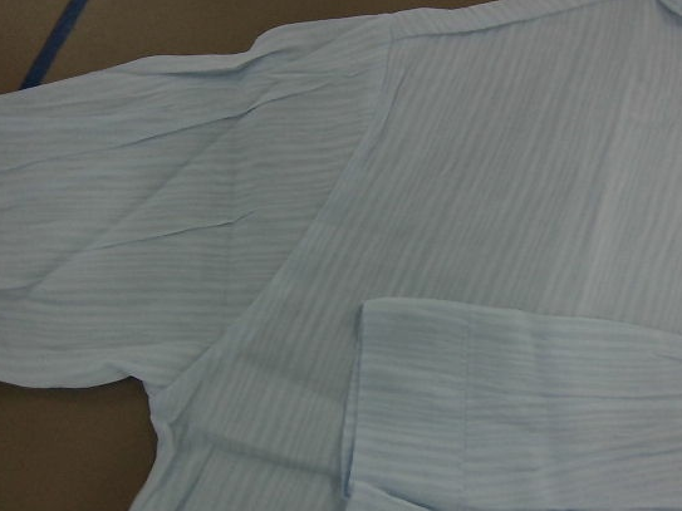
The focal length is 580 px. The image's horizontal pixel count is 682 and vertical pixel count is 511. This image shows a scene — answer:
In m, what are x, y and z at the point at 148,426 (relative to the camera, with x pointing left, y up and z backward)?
(0.088, -0.078, -0.267)

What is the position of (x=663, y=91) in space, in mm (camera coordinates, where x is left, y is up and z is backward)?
(-161, 82, -288)

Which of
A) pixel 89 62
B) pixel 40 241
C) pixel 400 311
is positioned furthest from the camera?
pixel 89 62

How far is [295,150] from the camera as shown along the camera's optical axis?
29.4cm

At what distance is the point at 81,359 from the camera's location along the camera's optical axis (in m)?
0.28

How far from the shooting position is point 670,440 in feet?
0.81

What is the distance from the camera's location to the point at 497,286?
0.27m

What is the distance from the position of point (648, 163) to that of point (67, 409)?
0.30 metres

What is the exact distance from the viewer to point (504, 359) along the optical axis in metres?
0.26

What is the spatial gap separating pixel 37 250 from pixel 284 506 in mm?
173

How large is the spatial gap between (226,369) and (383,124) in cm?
14.3

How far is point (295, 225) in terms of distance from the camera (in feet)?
0.93

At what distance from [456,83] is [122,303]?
19.9cm

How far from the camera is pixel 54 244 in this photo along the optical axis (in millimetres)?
291

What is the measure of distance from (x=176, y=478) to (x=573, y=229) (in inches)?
8.46

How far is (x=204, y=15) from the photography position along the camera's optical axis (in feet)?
1.04

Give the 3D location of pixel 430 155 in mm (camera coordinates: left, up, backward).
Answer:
(-44, 50, -289)

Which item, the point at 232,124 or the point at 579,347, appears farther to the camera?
the point at 232,124

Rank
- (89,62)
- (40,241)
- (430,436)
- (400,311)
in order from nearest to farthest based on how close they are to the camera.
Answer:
(430,436), (400,311), (40,241), (89,62)

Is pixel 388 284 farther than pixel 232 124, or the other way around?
pixel 232 124

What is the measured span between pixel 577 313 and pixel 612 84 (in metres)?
0.12

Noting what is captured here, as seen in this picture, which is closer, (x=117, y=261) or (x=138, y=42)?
(x=117, y=261)

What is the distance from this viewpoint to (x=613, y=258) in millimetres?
269
